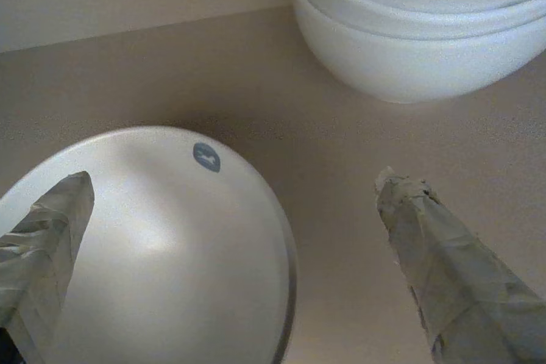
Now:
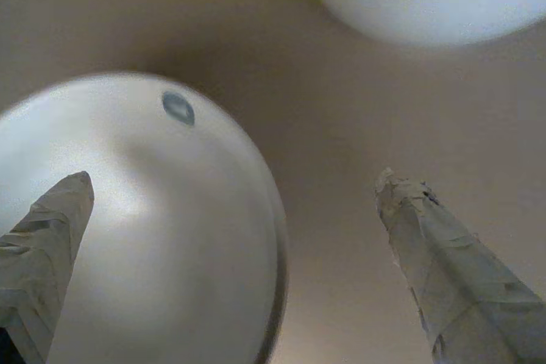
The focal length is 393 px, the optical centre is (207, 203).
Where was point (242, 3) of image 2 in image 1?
[252, 75]
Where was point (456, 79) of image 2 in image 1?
[432, 145]
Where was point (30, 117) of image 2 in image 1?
[72, 157]
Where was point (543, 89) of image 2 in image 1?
[504, 156]
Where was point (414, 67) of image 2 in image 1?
[397, 134]
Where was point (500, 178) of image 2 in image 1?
[470, 229]
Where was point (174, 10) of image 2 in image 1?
[194, 78]
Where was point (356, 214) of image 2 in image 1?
[346, 256]
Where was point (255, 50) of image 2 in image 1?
[261, 114]
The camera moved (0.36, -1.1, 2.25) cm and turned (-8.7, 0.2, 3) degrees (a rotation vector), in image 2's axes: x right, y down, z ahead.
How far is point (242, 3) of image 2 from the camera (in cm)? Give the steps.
Match in image 1: (252, 75)
Lens distortion: small
Corrected for the turn = (252, 75) rotated by (8.7, -0.2, -3) degrees = (245, 3)
Parallax in x = 245 - 242 = 3 px, too small to triangulate
Depth by eye ≈ 20.4 cm
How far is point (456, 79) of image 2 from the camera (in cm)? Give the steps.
Match in image 1: (432, 145)
Lens distortion: small
Corrected for the turn = (432, 145) rotated by (8.7, -0.2, -3) degrees = (433, 70)
Parallax in x = 433 - 456 = -23 px
Pixels from centre = 433 - 207 = 226 px
Depth = (focal length * move right - pixels from centre * move ahead) / parallax = (393 * 0.36 - 226 * 2.25) / (-23) = (141.48 - 508.5) / (-23) = -367.02 / (-23) = 16.0 cm
